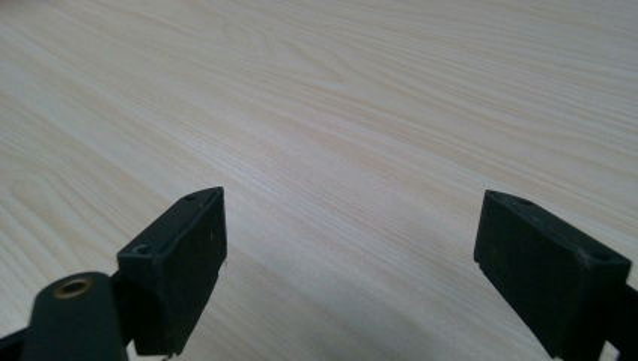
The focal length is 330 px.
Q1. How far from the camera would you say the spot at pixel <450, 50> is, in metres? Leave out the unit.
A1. 0.246

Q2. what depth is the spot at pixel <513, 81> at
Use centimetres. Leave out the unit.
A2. 22.3

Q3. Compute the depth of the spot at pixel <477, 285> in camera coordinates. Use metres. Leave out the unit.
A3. 0.134

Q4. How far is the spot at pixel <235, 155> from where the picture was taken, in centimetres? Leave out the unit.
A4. 17.7

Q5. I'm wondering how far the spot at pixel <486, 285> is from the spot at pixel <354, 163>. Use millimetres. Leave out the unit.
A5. 83

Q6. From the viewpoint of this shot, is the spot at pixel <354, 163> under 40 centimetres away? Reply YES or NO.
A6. YES

